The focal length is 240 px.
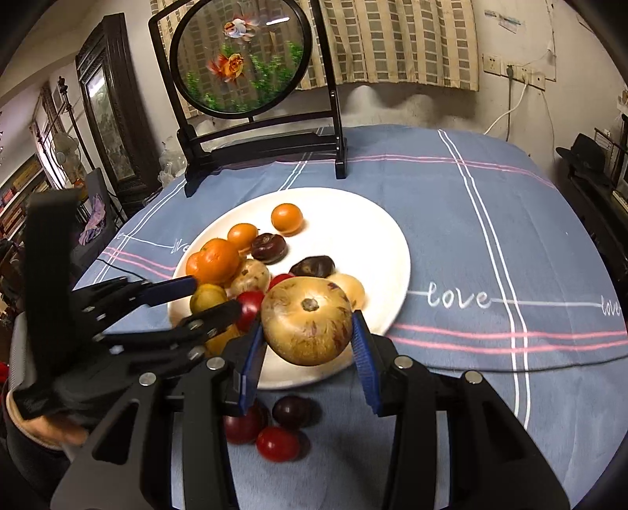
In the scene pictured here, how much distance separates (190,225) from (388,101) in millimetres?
929

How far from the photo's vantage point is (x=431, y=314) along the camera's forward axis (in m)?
0.19

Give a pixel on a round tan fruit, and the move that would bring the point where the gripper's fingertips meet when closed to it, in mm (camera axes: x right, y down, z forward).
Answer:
[308, 314], offset (-2, -10, -21)

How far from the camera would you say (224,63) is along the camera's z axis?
0.33 m

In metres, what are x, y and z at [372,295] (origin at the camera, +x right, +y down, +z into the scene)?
(0.056, 0.036, 0.212)

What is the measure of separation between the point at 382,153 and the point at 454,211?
0.21 m

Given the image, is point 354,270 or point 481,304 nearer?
point 481,304

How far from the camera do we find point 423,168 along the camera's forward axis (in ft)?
1.17

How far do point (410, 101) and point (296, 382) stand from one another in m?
1.07

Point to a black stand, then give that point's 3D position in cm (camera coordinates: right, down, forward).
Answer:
(268, 152), at (-8.8, -21.6, 46.4)

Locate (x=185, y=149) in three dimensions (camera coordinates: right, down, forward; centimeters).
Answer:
(-28.6, -24.4, 46.1)

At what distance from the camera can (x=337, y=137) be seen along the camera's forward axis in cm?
39.3

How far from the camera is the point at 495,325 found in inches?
6.38

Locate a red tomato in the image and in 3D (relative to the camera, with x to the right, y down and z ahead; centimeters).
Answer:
(279, 443), at (-2.1, 12.5, 12.4)

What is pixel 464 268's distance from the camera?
21.3 cm

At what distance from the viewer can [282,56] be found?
0.32m

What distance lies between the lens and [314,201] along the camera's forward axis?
0.31 metres

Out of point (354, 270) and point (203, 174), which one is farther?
point (203, 174)

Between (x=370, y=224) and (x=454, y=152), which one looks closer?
(x=370, y=224)

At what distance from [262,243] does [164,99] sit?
147.4 cm
